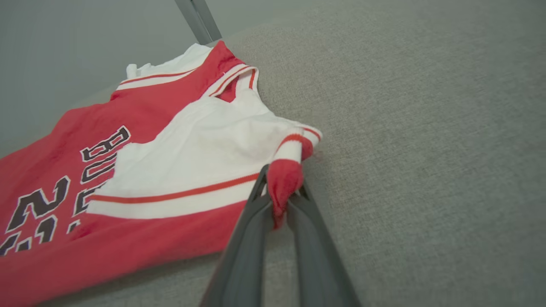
Query: Is the spot at pixel 375,105 less than 0.07 meters away from where the picture was taken?
Result: no
Query: How far off is the spot at pixel 88,121 from whoever took this picture? Reply in plain English.
Result: Along the camera's viewing axis, the spot at pixel 88,121 is 0.224 meters out.
Query: Tell me which of the spot at pixel 116,17 and the spot at pixel 426,238 is more distant from the lens. Reply in plain English.
Result: Of the spot at pixel 116,17 and the spot at pixel 426,238, the one sitting further away is the spot at pixel 116,17.
Query: depth of the spot at pixel 481,282
Reply in plain English.
Result: From where the picture was taken, the spot at pixel 481,282 is about 0.093 meters away.
